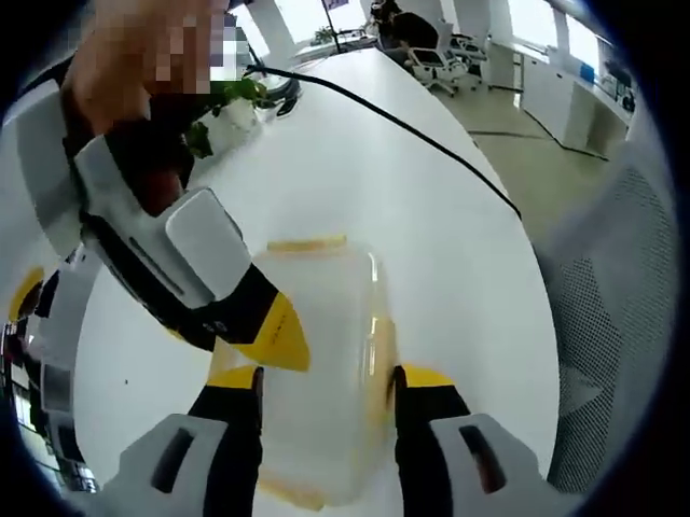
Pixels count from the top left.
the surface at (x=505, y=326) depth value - 153 mm
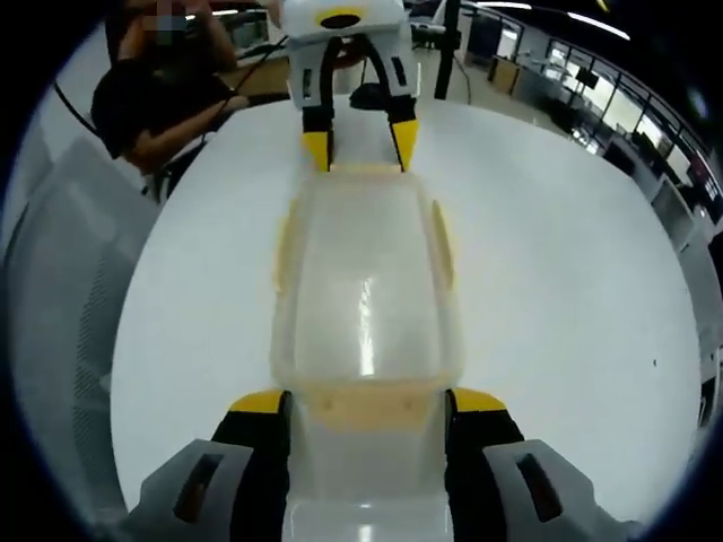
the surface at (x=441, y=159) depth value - 227 mm
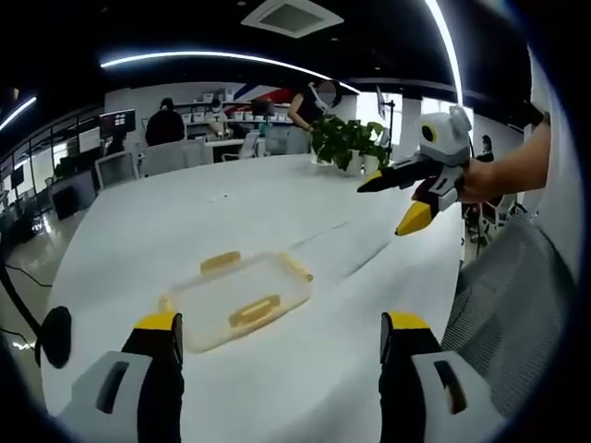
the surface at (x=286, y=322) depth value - 202 mm
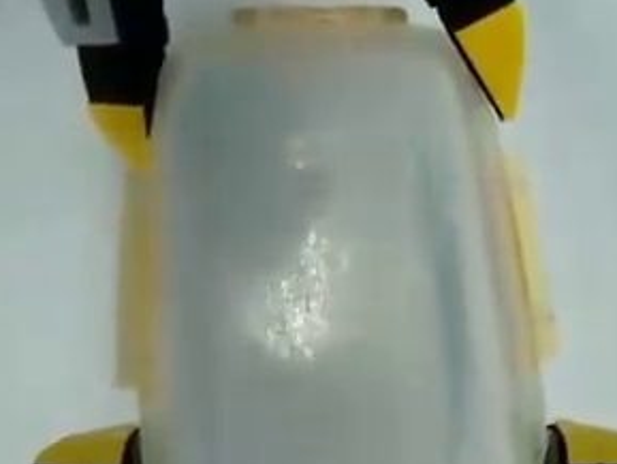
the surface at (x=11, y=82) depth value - 220 mm
